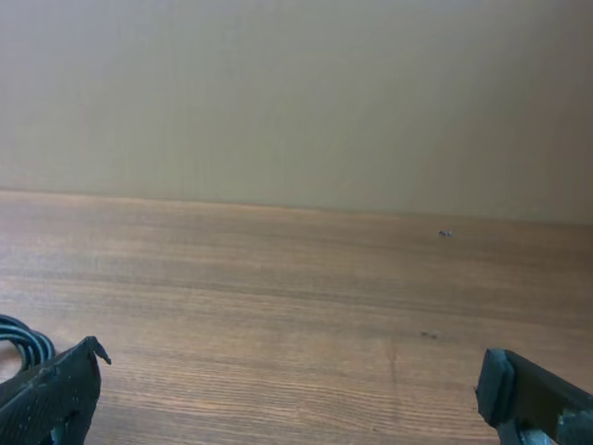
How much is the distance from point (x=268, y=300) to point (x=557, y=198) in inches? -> They're about 19.1 in apart.
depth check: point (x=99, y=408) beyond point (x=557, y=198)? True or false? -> False.
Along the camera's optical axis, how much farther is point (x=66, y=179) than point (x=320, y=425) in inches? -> The gap is 14.2 in.
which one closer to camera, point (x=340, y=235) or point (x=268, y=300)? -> Point (x=268, y=300) is closest.
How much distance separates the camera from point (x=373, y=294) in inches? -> I'd say 17.3 in.
